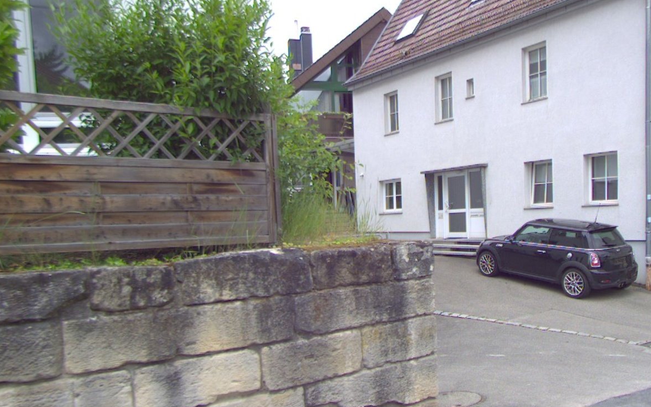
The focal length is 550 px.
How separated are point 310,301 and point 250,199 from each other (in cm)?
83

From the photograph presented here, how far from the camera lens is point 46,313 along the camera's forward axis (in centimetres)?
280

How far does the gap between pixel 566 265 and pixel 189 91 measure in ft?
31.6

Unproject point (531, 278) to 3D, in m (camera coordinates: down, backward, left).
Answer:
(1.64, -12.18, -4.70)

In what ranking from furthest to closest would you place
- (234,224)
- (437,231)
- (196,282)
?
(437,231)
(234,224)
(196,282)

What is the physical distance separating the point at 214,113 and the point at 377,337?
73.8 inches

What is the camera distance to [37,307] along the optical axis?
109 inches

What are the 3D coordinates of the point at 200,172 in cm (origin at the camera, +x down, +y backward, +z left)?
(-19, -372, 83)

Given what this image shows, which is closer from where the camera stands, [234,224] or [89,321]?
[89,321]

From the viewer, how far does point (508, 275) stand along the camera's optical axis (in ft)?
40.9

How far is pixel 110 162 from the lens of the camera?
11.3ft

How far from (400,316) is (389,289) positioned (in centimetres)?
21

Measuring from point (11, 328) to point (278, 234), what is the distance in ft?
6.53

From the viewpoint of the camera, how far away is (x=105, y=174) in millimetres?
3429

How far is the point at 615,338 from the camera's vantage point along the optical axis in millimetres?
7770

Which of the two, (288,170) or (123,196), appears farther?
(288,170)

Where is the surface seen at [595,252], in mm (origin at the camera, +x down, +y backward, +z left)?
(959, -10777, -5460)

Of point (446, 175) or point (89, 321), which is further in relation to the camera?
point (446, 175)

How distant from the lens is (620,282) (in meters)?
11.7

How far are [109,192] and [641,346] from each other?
7224mm

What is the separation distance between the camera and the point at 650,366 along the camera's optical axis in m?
6.37

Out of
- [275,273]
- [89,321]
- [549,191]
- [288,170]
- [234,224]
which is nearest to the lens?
[89,321]

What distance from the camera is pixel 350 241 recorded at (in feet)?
12.9
